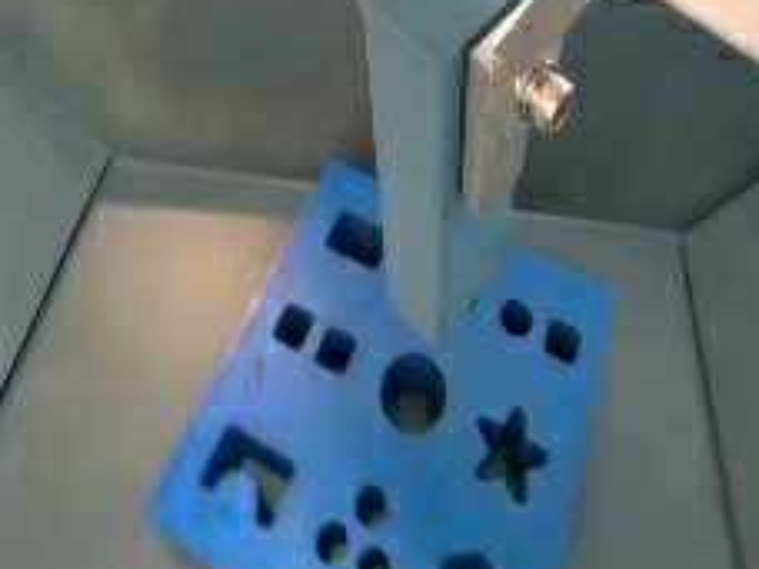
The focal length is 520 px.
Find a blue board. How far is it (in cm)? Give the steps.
Position in the image: (397, 500)
Edge pixels: (227, 353), (566, 523)
Size in the image = √((566 - 227)² + (523 - 353)²) = 379 px
Physical size ≈ 22.6 cm
Distance from the camera = focal length × physical size / size in the image = 520 × 22.6 / 379 = 31.0 cm
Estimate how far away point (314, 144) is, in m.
0.45
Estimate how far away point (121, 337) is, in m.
0.40
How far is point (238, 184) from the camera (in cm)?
46.5
